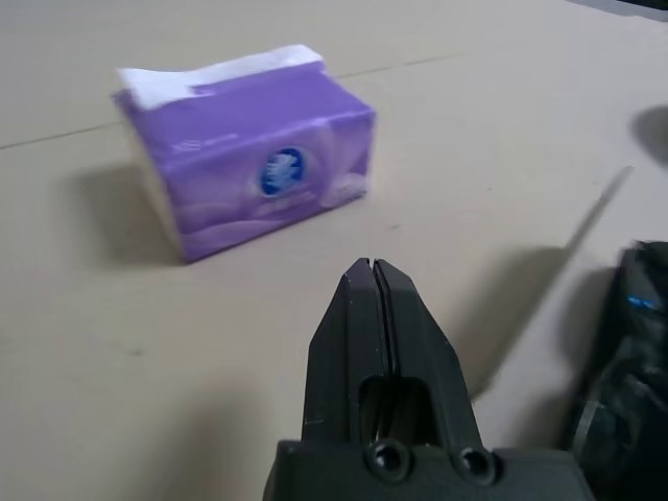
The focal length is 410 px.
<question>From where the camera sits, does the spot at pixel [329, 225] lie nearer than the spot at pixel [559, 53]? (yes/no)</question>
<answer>yes</answer>
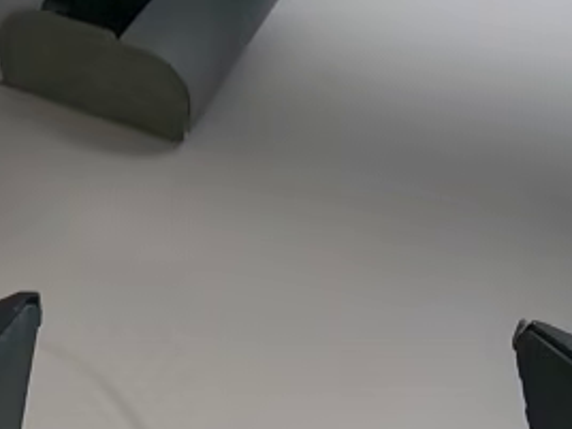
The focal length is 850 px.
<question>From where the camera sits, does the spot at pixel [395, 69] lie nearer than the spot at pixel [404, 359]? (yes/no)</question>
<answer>no</answer>
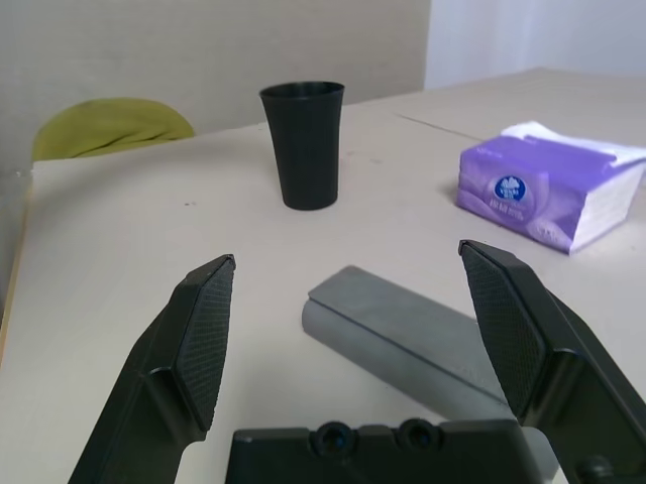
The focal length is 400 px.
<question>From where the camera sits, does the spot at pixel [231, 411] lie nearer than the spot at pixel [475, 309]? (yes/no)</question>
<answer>no</answer>
